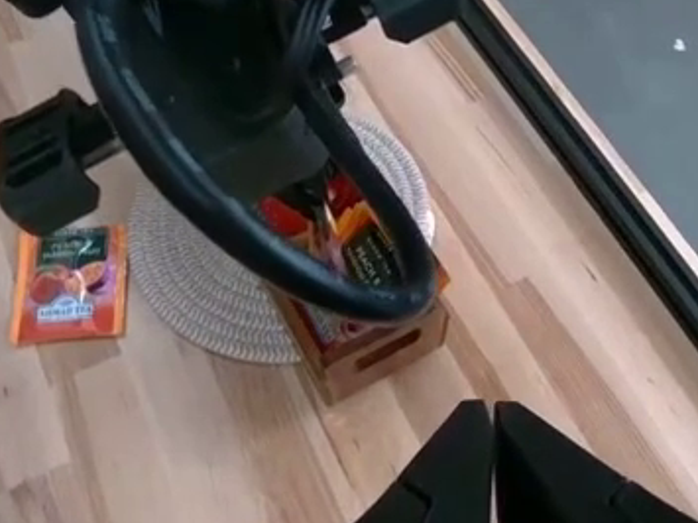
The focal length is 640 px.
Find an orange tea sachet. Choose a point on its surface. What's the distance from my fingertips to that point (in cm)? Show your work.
Where the fingertips would meet: at (499, 423), depth ≈ 10.9 cm
Orange tea sachet: at (69, 262), depth ≈ 39.9 cm
Ahead = object depth - fingertip depth = 39.9 - 10.9 = 29.0 cm
Right of the fingertips ≈ -24.2 cm
Down from the fingertips ≈ -5.1 cm
Total distance = √(ahead² + right² + down²) = √(29.0² + (-24.2)² + (-5.1)²) = 38.1 cm
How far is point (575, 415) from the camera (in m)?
0.384
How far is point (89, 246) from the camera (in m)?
0.404
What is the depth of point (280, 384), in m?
0.380
